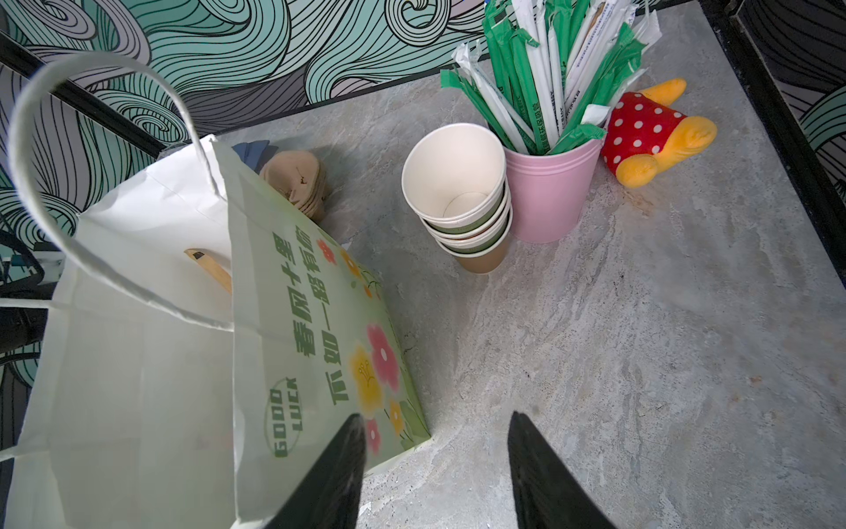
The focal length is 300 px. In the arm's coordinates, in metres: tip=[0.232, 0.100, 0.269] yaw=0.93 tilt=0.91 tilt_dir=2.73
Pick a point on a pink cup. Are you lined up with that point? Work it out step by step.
Pink cup: at (547, 180)
Where the gripper would land if it went straight down: (499, 408)
Error right in the picture ≈ 0.069 m
Error up in the picture ≈ 0.176 m
Picture right, in the arm's axes = (cos(yaw), sin(yaw)) = (cos(0.93), sin(0.93)) = (0.598, 0.802)
Picture up, in the arm's axes = (-sin(yaw), cos(yaw)) = (-0.802, 0.598)
Move = error right × picture right + error up × picture up = 0.069 × (0.598, 0.802) + 0.176 × (-0.802, 0.598) = (-0.100, 0.161) m
New position = tip + move = (0.232, 0.100) + (-0.100, 0.161) = (0.132, 0.261) m
Distance to move = √((-0.100)² + 0.161²) = 0.190 m
Lined up (within 0.02 m)? 0.190 ≥ 0.02, so no
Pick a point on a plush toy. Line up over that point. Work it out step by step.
Plush toy: at (653, 138)
Where the gripper would land if it went straight down: (499, 408)
Error right in the picture ≈ 0.195 m
Error up in the picture ≈ 0.254 m
Picture right, in the arm's axes = (cos(yaw), sin(yaw)) = (cos(0.93), sin(0.93)) = (0.598, 0.802)
Picture up, in the arm's axes = (-sin(yaw), cos(yaw)) = (-0.802, 0.598)
Move = error right × picture right + error up × picture up = 0.195 × (0.598, 0.802) + 0.254 × (-0.802, 0.598) = (-0.087, 0.308) m
New position = tip + move = (0.232, 0.100) + (-0.087, 0.308) = (0.145, 0.408) m
Distance to move = √((-0.087)² + 0.308²) = 0.320 m
Lined up before the move (within 0.02 m)? 0.320 ≥ 0.02, so no
